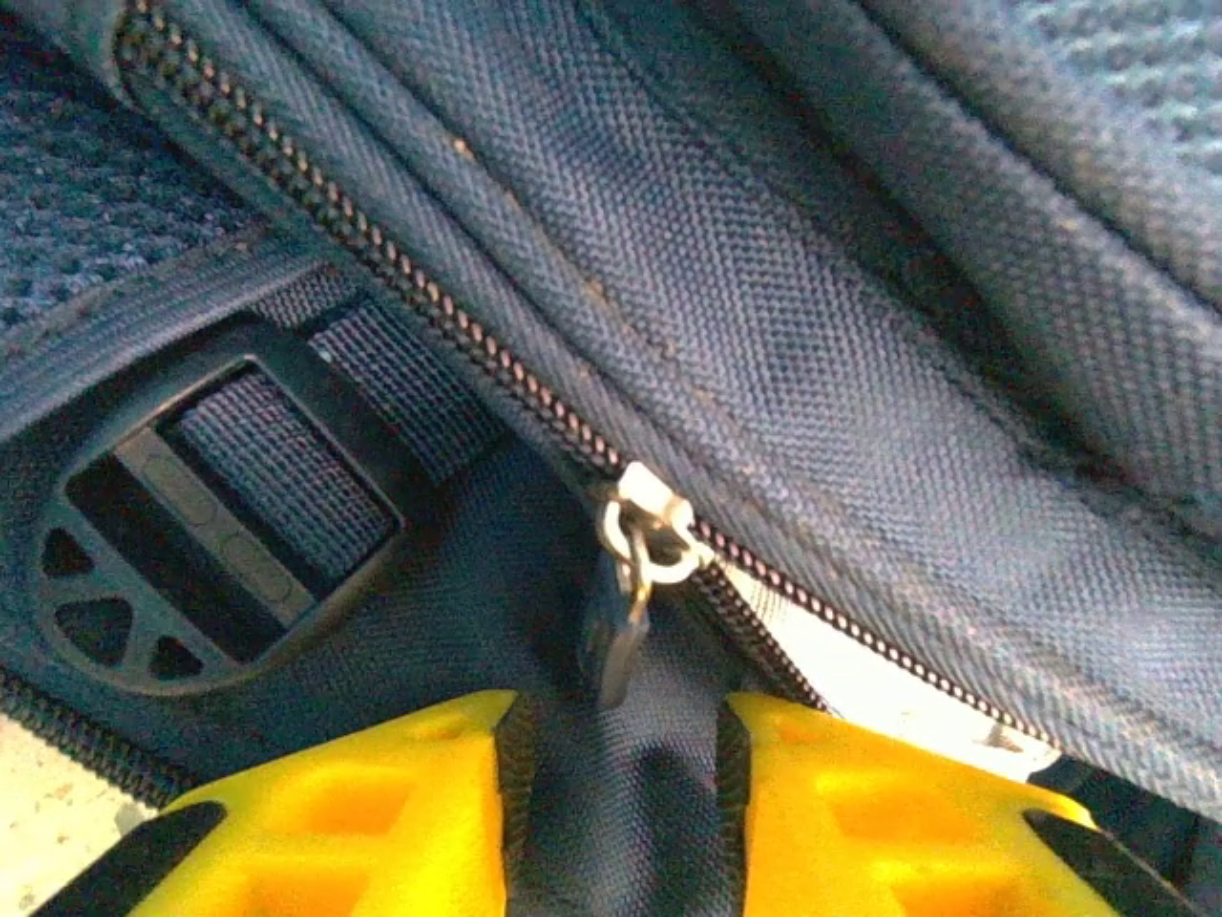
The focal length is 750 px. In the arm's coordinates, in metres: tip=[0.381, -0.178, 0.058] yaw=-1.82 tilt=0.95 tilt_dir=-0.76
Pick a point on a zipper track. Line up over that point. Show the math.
Zipper track: at (400, 266)
Spot straight below the gripper: (621, 730)
Error right in the image ≈ -0.039 m
Error up in the image ≈ 0.042 m
Image right, in the arm's axes = (cos(yaw), sin(yaw)) = (cos(-1.82), sin(-1.82)) = (-0.247, -0.969)
Image up, in the arm's axes = (-sin(yaw), cos(yaw)) = (0.969, -0.247)
Move = error right · image right + error up · image up = -0.039 · (-0.247, -0.969) + 0.042 · (0.969, -0.247) = (0.050, 0.027) m
New position = tip + move = (0.381, -0.178) + (0.050, 0.027) = (0.431, -0.151) m
Length of the move = √(0.050² + 0.027²) = 0.057 m
Lined up before the move (within 0.02 m)? 0.057 ≥ 0.02, so no
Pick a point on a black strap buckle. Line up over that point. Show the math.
Black strap buckle: at (210, 507)
Spot straight below the gripper: (621, 730)
Error right in the image ≈ -0.049 m
Error up in the image ≈ 0.024 m
Image right, in the arm's axes = (cos(yaw), sin(yaw)) = (cos(-1.82), sin(-1.82)) = (-0.247, -0.969)
Image up, in the arm's axes = (-sin(yaw), cos(yaw)) = (0.969, -0.247)
Move = error right · image right + error up · image up = -0.049 · (-0.247, -0.969) + 0.024 · (0.969, -0.247) = (0.035, 0.042) m
New position = tip + move = (0.381, -0.178) + (0.035, 0.042) = (0.416, -0.136) m
Length of the move = √(0.035² + 0.042²) = 0.055 m
Lined up before the move (within 0.02 m)? 0.055 ≥ 0.02, so no
